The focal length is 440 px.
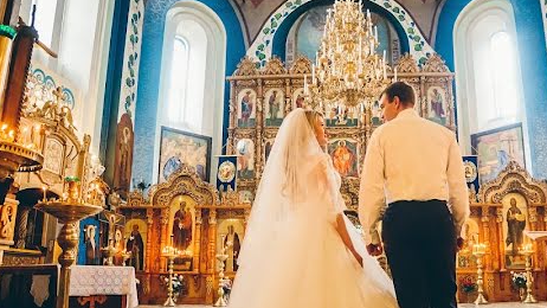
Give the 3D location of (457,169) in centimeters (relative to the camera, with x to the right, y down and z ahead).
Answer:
(106, 9, 243)

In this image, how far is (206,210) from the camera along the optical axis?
10.7m

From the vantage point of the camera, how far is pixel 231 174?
41.9 ft

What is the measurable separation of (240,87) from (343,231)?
474 inches

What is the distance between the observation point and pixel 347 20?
9411mm

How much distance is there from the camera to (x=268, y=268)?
228 cm

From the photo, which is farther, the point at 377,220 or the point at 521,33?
the point at 521,33

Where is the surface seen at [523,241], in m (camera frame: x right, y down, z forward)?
(5.65, 1.95, 9.17)

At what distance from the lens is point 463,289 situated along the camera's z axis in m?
9.32

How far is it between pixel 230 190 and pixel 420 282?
383 inches

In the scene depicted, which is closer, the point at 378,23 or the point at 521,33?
the point at 521,33

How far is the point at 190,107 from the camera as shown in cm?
1416

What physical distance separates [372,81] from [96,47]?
6.15 metres

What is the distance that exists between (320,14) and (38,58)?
939cm

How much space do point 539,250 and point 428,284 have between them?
350 inches

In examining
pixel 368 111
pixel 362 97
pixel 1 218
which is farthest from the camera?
pixel 368 111

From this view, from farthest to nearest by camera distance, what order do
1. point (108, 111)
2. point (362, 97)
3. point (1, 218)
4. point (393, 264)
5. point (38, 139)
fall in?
point (108, 111)
point (362, 97)
point (38, 139)
point (1, 218)
point (393, 264)

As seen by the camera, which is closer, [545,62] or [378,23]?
[545,62]

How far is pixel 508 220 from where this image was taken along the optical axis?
962cm

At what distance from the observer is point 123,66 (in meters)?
11.5

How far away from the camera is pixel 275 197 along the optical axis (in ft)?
8.57

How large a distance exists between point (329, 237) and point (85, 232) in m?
7.34

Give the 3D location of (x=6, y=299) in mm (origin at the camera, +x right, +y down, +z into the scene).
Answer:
(-2419, 1358, 4296)
